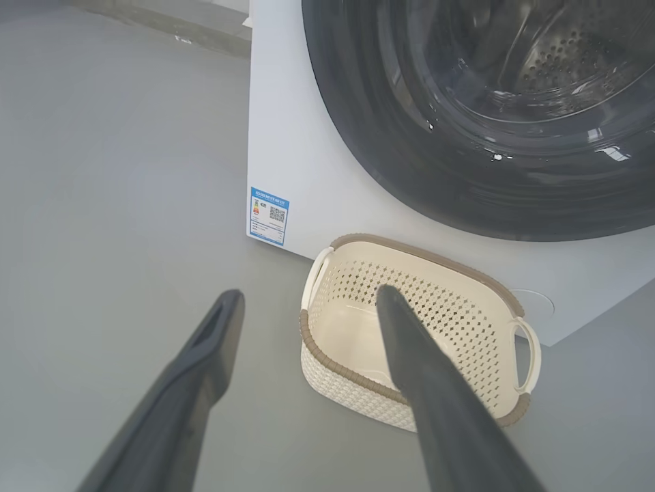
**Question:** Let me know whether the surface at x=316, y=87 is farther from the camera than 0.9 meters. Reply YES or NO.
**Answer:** NO

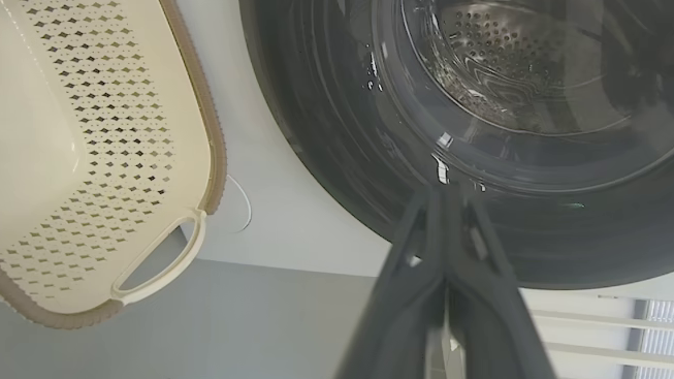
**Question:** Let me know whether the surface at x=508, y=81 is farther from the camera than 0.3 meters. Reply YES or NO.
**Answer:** YES

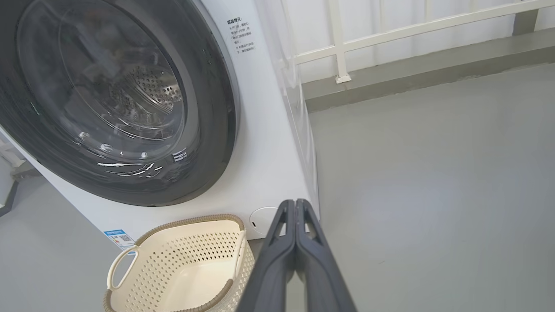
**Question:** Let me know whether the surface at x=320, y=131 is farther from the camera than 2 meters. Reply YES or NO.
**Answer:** NO

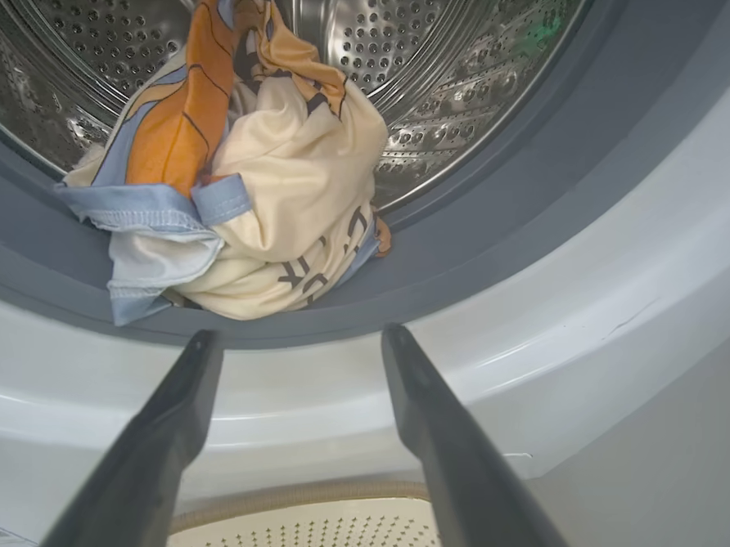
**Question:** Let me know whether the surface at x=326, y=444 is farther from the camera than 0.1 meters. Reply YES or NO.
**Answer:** YES

